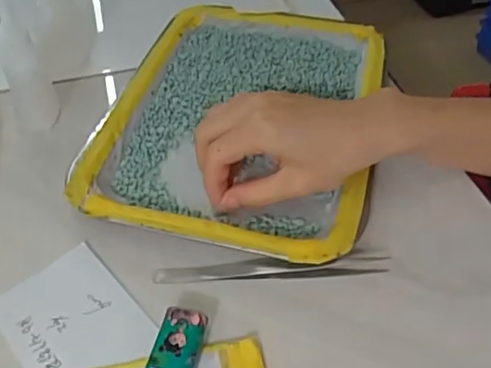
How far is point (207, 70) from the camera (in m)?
0.423
